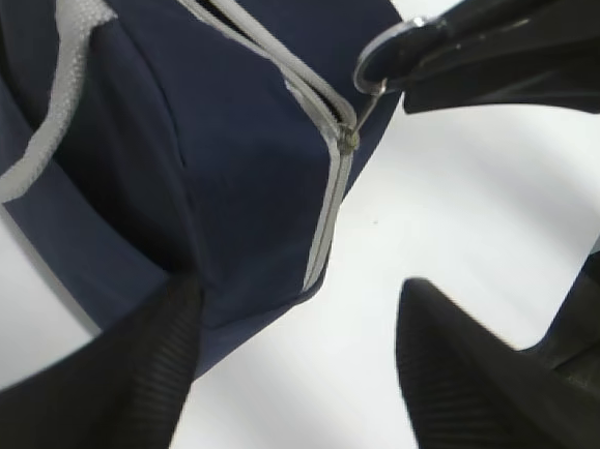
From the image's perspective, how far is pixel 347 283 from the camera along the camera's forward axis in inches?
15.28

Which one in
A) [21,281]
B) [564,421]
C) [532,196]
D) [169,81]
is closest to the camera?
[564,421]

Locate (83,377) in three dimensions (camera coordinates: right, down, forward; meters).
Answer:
(-0.032, 0.023, 0.078)

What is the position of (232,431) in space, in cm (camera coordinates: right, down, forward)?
(-4.3, 13.3, 33.6)

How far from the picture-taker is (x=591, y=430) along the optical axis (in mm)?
66

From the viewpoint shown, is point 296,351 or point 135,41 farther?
point 296,351

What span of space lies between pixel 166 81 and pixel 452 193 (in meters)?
0.342

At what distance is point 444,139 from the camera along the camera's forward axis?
47.0 cm

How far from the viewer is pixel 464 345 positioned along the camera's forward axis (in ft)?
0.292

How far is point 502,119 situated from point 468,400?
469 millimetres

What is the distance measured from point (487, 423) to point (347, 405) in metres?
0.298

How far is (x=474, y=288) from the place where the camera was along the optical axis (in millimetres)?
408

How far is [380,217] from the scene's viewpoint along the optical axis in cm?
41.3

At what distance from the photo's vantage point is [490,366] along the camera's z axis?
82 mm

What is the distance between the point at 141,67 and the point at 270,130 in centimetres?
4.2

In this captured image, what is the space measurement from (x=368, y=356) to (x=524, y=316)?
0.433 feet

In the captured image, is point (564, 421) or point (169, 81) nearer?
point (564, 421)

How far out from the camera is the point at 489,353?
86 millimetres

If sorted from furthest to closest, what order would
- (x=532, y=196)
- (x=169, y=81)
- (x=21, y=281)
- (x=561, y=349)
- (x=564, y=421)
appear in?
(x=561, y=349)
(x=532, y=196)
(x=21, y=281)
(x=169, y=81)
(x=564, y=421)

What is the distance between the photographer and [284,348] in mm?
364

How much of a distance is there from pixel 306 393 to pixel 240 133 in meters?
0.253

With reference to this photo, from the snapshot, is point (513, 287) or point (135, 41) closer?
point (135, 41)

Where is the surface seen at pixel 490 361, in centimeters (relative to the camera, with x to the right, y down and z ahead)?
(3.0, 2.2, 8.3)
